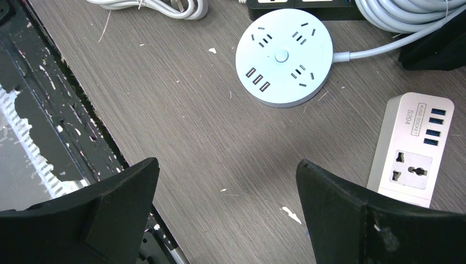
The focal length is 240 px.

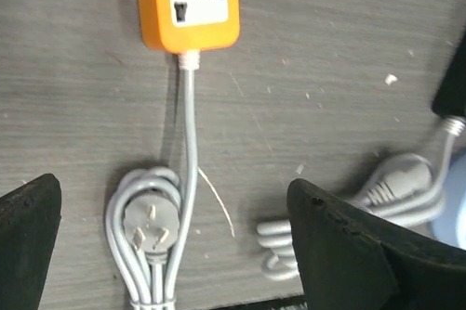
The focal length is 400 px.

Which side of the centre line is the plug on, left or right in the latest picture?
Left.

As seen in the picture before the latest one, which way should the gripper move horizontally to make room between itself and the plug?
Left.

